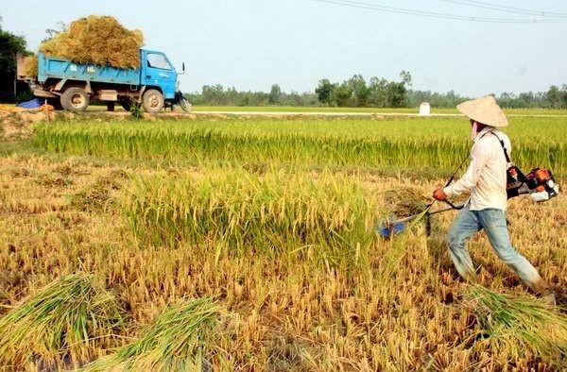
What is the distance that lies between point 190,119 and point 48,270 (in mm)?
14124

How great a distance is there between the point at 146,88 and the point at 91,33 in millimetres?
2703

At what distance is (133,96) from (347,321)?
15993 millimetres

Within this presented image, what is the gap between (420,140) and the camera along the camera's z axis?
33.3 feet

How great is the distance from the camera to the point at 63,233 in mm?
5090

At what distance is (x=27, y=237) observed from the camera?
4977mm

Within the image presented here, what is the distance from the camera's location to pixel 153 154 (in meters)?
11.1

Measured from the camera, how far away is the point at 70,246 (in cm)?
470

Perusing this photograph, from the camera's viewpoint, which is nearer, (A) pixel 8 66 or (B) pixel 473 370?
(B) pixel 473 370

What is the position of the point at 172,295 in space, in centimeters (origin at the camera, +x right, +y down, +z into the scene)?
(-76, 75, 368)

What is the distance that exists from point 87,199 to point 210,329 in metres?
4.09

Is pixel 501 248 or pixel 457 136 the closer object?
pixel 501 248

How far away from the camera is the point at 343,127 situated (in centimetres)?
1305

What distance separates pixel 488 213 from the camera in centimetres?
367

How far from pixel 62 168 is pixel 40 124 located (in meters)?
3.68

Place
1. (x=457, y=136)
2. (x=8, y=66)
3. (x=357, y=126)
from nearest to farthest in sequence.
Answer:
1. (x=457, y=136)
2. (x=357, y=126)
3. (x=8, y=66)

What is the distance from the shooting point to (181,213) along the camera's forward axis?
175 inches

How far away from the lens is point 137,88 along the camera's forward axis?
17703 millimetres

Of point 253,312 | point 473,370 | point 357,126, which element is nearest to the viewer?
point 473,370

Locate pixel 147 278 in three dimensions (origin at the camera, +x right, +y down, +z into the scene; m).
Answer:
(-1.00, 0.68, 3.96)

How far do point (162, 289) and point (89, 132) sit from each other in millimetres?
8352

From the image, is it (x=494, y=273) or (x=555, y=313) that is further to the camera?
(x=494, y=273)

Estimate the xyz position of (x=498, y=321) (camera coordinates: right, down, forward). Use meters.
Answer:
(1.27, 0.80, 3.17)
